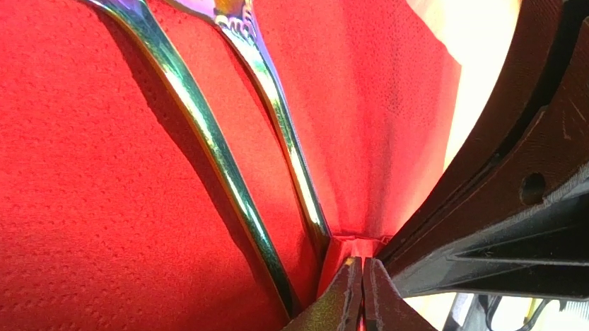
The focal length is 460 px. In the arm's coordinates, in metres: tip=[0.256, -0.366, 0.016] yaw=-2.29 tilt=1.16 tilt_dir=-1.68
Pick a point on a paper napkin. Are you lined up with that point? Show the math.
Paper napkin: pixel (32, 229)
Going straight down, the gripper lands at: (337, 264)
Gap right in the image ≈ -0.086 m
Gap up in the image ≈ 0.040 m
Image right, in the arm's axes = (cos(yaw), sin(yaw)) = (cos(-2.29), sin(-2.29)) = (-0.659, -0.752)
Image up, in the arm's axes = (-sin(yaw), cos(yaw)) = (0.752, -0.659)
Move = gap right · image right + gap up · image up = -0.086 · (-0.659, -0.752) + 0.040 · (0.752, -0.659) = (0.087, 0.038) m
Goal = tip + move = (0.256, -0.366) + (0.087, 0.038) = (0.343, -0.328) m
Distance to move = √(0.087² + 0.038²) = 0.095 m
Lined up (within 0.02 m)? 0.095 ≥ 0.02, so no
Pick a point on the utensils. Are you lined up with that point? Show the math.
Utensils: pixel (218, 150)
Going straight down, the gripper lands at: (337, 264)
Gap right in the image ≈ -0.050 m
Gap up in the image ≈ 0.047 m
Image right, in the arm's axes = (cos(yaw), sin(yaw)) = (cos(-2.29), sin(-2.29)) = (-0.659, -0.752)
Image up, in the arm's axes = (-sin(yaw), cos(yaw)) = (0.752, -0.659)
Move = gap right · image right + gap up · image up = -0.050 · (-0.659, -0.752) + 0.047 · (0.752, -0.659) = (0.068, 0.007) m
Goal = tip + move = (0.256, -0.366) + (0.068, 0.007) = (0.324, -0.359) m
Distance to move = √(0.068² + 0.007²) = 0.068 m
Lined up (within 0.02 m)? 0.068 ≥ 0.02, so no
